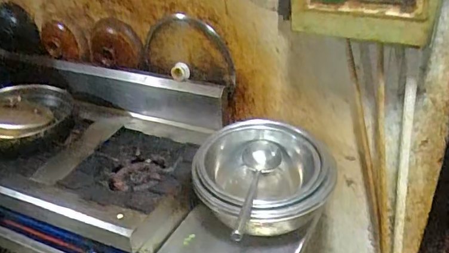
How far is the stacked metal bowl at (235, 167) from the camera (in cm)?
111.7
